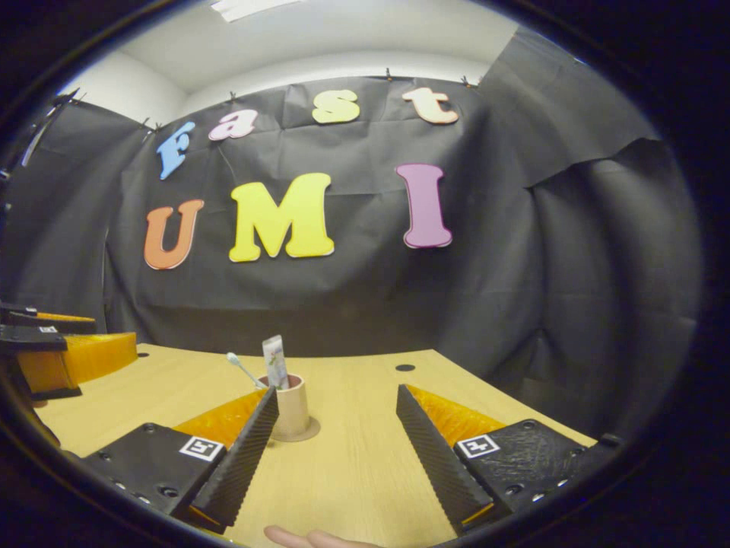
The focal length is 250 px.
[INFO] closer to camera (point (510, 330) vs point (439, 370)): point (439, 370)
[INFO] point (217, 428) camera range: 7.5 cm
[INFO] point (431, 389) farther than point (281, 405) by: 18.0 cm
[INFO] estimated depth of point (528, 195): 69.7 cm
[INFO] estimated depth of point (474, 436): 7.6 cm
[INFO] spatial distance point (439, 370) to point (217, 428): 60.3 cm
